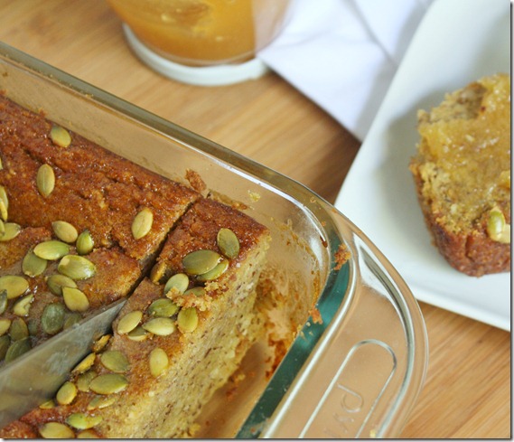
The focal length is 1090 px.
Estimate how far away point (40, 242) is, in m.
0.39
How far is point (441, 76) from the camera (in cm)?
50.9
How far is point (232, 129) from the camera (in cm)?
50.4
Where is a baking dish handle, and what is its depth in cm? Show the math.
Position in the image: (359, 356)
Edges: (331, 437), (390, 264)
Apparent size = sqrt((390 - 331)^2 + (437 - 264)^2) = 183 px
True size ≈ 6.1 cm
Depth = focal length * true size / apparent size = 1090 * 6.1 / 183 = 36.3 cm
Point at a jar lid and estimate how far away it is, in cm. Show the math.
Position in the image: (191, 70)
Edges: (128, 43), (260, 76)
Apparent size = sqrt((260 - 128)^2 + (76 - 43)^2) = 136 px
True size ≈ 6.3 cm
Depth = focal length * true size / apparent size = 1090 * 6.3 / 136 = 50.5 cm
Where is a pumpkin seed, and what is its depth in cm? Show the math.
Position in the image: (108, 383)
Edges: (89, 386), (127, 381)
Apparent size = sqrt((127 - 89)^2 + (386 - 381)^2) = 38 px
True size ≈ 1.3 cm
Depth = focal length * true size / apparent size = 1090 * 1.3 / 38 = 37.3 cm
